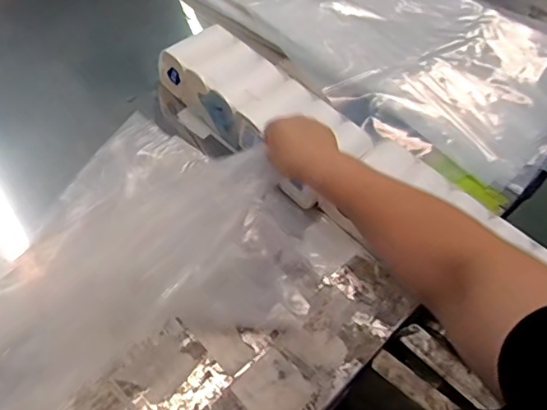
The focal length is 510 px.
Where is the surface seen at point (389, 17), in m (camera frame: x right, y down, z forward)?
(0.248, -0.408, 1.110)

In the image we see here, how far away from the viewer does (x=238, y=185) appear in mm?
805

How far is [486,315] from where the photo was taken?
460 mm

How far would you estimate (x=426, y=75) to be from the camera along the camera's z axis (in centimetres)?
101.0

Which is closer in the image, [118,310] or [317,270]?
[118,310]

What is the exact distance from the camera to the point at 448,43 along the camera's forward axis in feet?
3.542

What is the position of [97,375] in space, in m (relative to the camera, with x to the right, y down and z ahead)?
(-0.223, 0.213, 0.641)

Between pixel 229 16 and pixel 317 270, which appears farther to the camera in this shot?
pixel 229 16

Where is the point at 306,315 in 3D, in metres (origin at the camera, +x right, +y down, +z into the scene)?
(0.041, 0.149, 0.732)

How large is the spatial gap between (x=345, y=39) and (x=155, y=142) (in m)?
0.449

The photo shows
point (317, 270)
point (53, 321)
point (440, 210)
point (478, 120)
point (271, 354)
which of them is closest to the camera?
point (440, 210)

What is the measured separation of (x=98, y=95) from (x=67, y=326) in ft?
1.690

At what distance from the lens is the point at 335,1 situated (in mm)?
1126

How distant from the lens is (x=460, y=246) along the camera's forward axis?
0.469 metres

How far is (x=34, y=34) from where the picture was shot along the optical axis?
1.009 metres

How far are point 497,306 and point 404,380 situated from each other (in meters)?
0.297

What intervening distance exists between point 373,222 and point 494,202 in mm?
473

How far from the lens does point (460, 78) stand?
103.4 centimetres

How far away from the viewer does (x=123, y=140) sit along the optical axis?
80.8 cm

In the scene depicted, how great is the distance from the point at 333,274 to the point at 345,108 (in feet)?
1.062

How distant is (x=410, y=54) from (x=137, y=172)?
61.6cm

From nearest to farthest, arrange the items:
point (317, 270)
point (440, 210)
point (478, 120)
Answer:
1. point (440, 210)
2. point (317, 270)
3. point (478, 120)

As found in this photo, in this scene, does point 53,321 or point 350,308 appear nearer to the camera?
point 53,321
